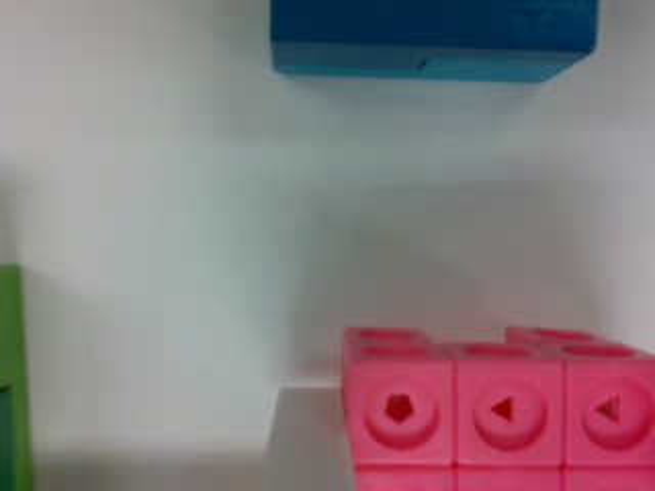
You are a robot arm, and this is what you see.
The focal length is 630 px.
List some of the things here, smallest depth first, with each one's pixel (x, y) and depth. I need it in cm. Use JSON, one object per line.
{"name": "blue wooden block", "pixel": [451, 39], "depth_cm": 13.5}
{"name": "green block", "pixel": [15, 434], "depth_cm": 15.6}

